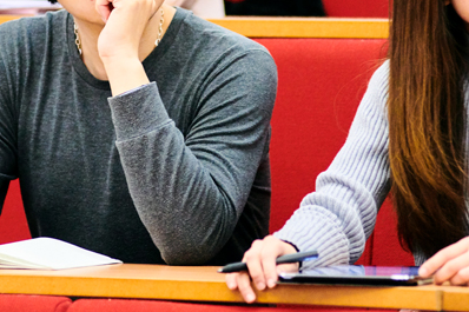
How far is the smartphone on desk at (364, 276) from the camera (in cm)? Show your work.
Edges: (279, 275), (430, 278)
Actual span ≈ 18.4 cm
Apparent span = √((430 - 279)² + (278 - 275)²) = 151 px
Focal length ≈ 4730 px
Distance from the camera = focal length · actual span / apparent span = 4730 · 18.4 / 151 = 576.4 cm
